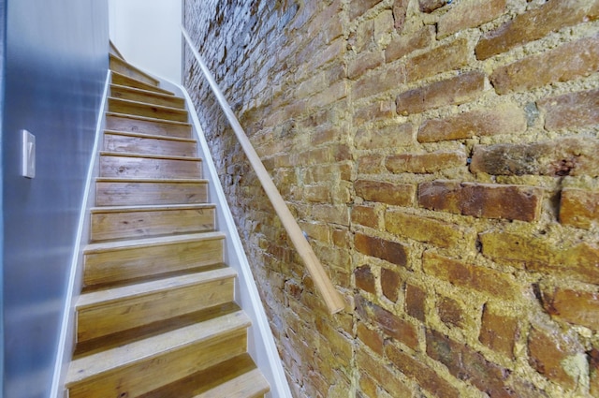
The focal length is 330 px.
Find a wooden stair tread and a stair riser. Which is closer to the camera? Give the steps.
Wooden stair tread: at (155, 346), depth ≈ 123.1 cm
Stair riser: at (150, 308), depth ≈ 138.1 cm
Depths: 123.1 < 138.1
Answer: wooden stair tread
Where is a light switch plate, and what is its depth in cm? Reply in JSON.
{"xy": [28, 154], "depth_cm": 79.1}
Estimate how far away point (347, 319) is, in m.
0.91
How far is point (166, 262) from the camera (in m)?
1.57
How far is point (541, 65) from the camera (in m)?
0.56
